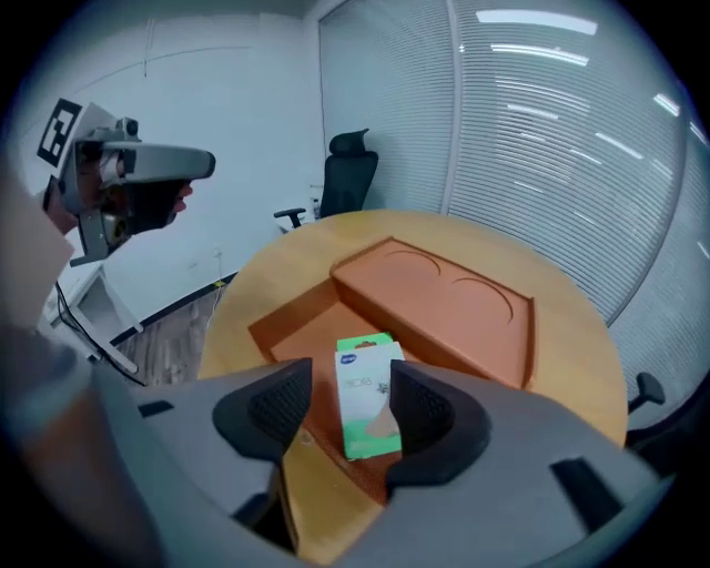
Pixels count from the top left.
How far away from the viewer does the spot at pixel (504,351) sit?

12 centimeters

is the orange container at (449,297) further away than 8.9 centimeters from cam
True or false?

true

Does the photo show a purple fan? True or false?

false

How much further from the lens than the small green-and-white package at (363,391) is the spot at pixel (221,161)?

85 centimeters

